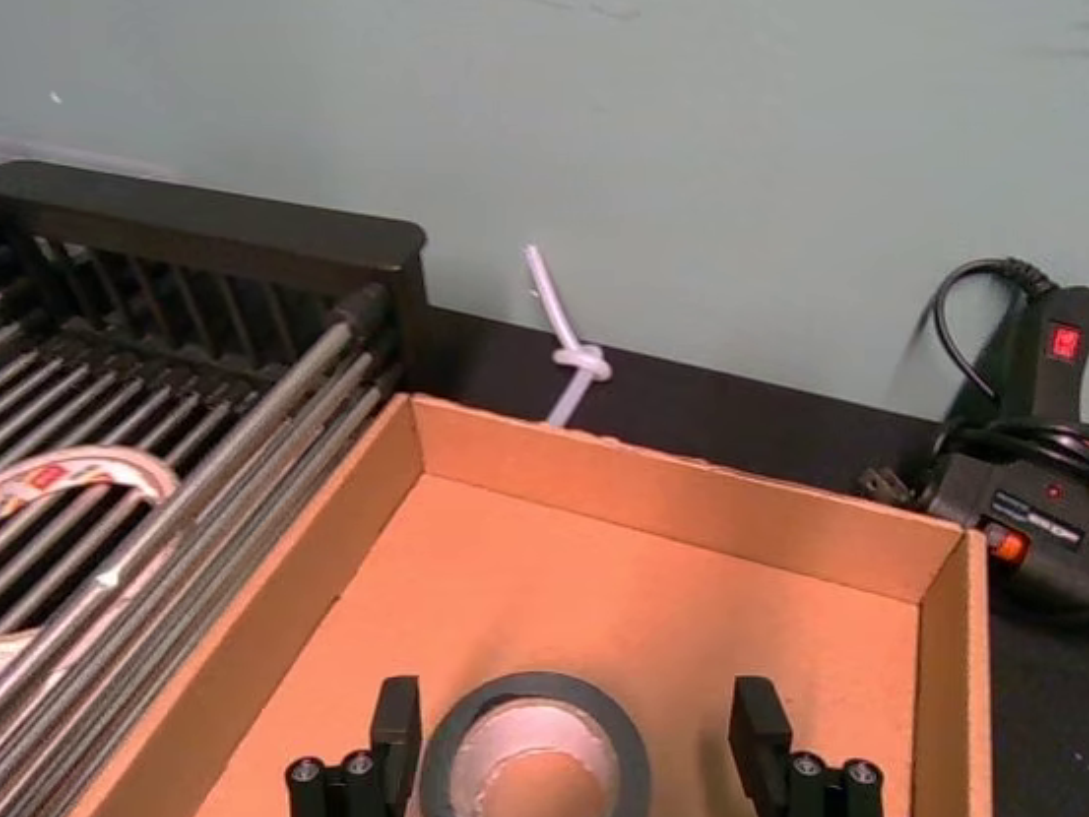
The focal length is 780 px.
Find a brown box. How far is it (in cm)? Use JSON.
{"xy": [477, 546], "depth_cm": 28.7}
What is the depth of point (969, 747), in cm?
18.5
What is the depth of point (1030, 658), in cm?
24.8
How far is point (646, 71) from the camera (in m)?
0.287
